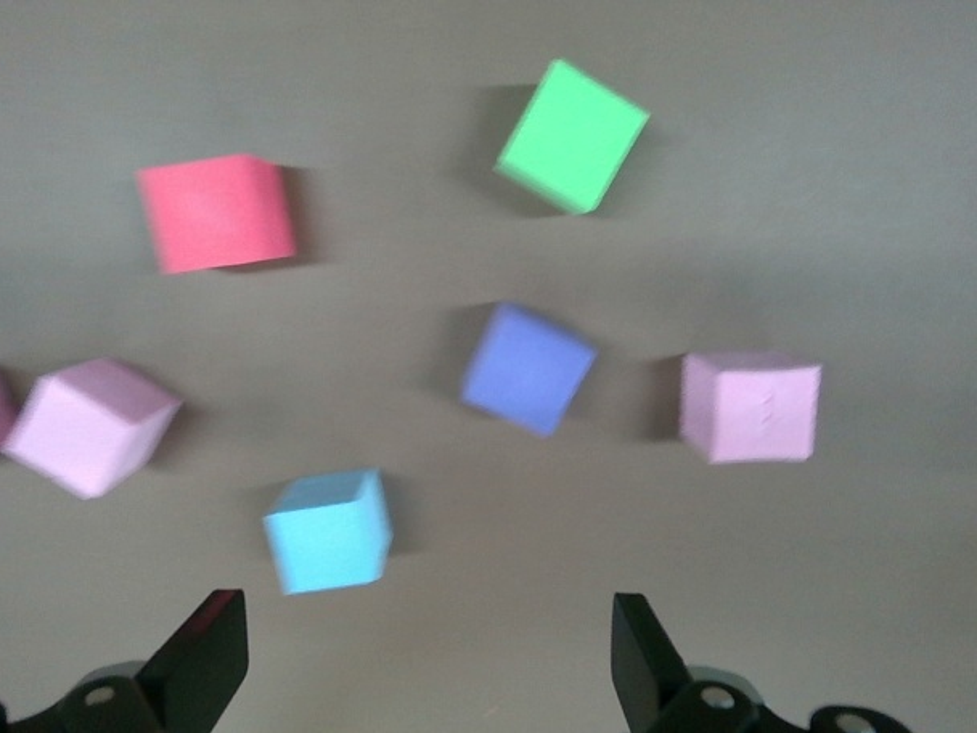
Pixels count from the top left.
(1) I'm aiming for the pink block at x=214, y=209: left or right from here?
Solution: left
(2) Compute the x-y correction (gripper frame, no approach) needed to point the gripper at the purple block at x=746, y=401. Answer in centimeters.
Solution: 18.4 to the right and 3.7 up
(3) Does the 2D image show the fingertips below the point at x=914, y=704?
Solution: No
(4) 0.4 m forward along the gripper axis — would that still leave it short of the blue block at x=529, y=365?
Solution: No
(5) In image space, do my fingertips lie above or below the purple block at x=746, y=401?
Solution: Below
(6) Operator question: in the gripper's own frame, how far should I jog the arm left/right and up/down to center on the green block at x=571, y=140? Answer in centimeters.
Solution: 6.7 to the right and 18.6 up
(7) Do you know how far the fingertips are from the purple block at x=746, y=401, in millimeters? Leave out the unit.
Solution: 297
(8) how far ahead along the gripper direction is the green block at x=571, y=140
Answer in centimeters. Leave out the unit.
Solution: 19.9
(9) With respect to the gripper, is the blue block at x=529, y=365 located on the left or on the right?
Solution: right
